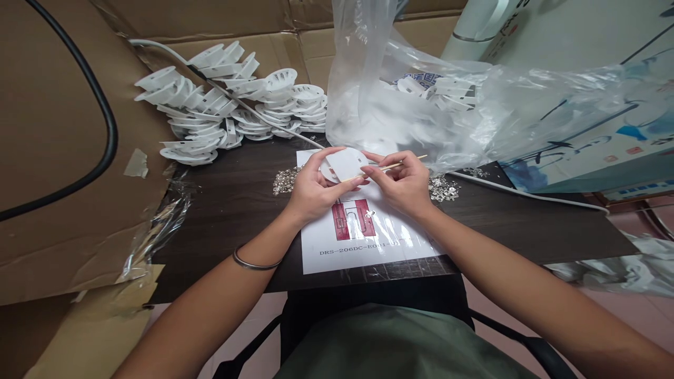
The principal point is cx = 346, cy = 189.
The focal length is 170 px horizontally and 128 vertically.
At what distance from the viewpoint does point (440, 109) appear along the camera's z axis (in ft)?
1.086

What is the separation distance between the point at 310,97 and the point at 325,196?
0.275 metres

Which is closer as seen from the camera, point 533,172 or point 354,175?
point 354,175

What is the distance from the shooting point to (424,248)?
24.4cm

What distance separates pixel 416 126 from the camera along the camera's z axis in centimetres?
33.7

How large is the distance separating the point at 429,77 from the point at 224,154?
483 mm

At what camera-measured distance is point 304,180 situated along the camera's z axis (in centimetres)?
21.3

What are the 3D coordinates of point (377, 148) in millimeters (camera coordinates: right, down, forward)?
(63, -109, 335)

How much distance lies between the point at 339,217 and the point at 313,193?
0.296ft

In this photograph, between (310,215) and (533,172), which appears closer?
(310,215)

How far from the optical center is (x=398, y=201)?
220mm

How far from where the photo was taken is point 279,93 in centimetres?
28.9

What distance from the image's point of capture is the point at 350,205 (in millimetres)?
282

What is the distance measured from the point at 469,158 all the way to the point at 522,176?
11.9 centimetres

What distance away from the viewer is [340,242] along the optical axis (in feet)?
0.821

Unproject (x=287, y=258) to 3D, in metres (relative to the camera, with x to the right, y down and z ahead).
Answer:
(-0.087, 0.135, 0.243)

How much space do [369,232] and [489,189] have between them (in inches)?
9.45

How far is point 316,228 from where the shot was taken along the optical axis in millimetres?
263

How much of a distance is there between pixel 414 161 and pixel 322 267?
0.229 metres

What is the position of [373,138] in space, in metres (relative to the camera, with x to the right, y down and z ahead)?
(0.054, -0.136, 0.334)
